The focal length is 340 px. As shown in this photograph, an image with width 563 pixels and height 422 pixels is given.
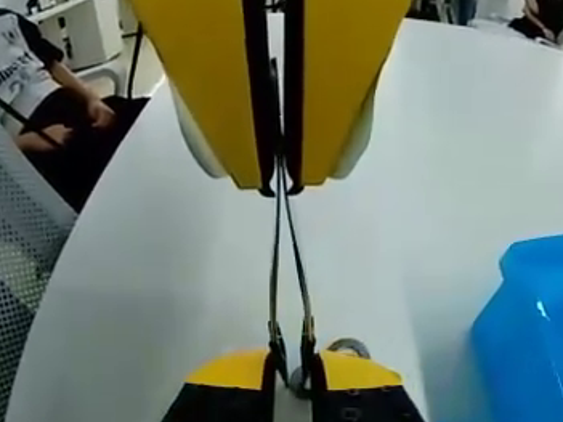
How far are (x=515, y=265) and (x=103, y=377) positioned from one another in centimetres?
17.6

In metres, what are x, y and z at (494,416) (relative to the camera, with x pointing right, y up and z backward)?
(0.088, -0.088, -0.102)

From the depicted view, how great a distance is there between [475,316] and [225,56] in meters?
0.159

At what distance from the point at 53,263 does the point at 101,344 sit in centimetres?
8.6

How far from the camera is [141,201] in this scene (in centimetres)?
21.0

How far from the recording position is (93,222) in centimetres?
19.8

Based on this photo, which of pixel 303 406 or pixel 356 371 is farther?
pixel 303 406

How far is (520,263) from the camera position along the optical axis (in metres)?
0.102

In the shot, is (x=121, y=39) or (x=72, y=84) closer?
(x=72, y=84)

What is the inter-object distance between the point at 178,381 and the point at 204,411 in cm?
6.8

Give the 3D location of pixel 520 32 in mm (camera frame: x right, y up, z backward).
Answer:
(1557, 1164, -1589)

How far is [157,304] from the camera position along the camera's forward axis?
15.6 cm

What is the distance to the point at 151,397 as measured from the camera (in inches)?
4.78

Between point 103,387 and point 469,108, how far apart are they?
0.367m

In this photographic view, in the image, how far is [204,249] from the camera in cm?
18.0

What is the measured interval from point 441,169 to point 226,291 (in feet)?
0.554

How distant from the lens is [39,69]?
0.645m

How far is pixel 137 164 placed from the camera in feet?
0.789

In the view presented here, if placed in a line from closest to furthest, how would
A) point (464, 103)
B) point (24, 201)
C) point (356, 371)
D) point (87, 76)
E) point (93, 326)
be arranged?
point (356, 371) → point (93, 326) → point (24, 201) → point (464, 103) → point (87, 76)

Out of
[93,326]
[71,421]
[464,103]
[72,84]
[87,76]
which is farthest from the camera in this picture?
[87,76]

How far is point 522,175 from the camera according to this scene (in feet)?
0.707

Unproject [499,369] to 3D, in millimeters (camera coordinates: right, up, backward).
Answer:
(86, -65, -105)
